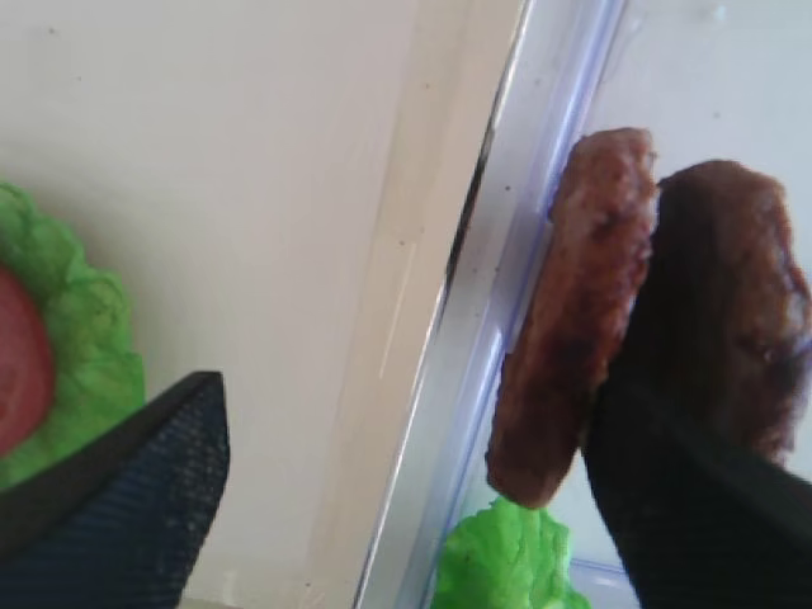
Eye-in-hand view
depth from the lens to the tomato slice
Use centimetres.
18.4 cm

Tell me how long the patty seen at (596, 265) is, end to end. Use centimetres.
8.3 cm

